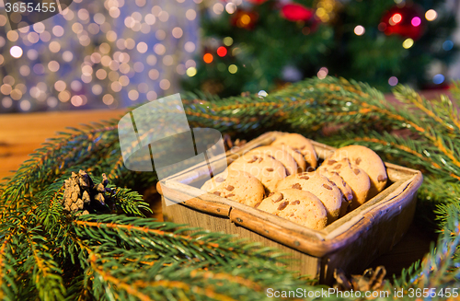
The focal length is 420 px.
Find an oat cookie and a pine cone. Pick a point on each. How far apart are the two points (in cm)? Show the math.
Oat cookie: pixel (296, 208), depth ~ 37.8 cm
Pine cone: pixel (85, 194), depth ~ 37.7 cm
Offset in the image plane ~ 19.0 cm
Depth offset = 37.8 - 37.7 = 0.1 cm
Straight-line distance = sqrt(offset in the image plane**2 + depth offset**2) = sqrt(19.0**2 + 0.1**2) = 19.0 cm
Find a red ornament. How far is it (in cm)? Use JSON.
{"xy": [404, 22], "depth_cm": 86.6}
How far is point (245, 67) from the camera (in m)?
1.02
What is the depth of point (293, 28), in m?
0.90
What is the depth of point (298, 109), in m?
0.57
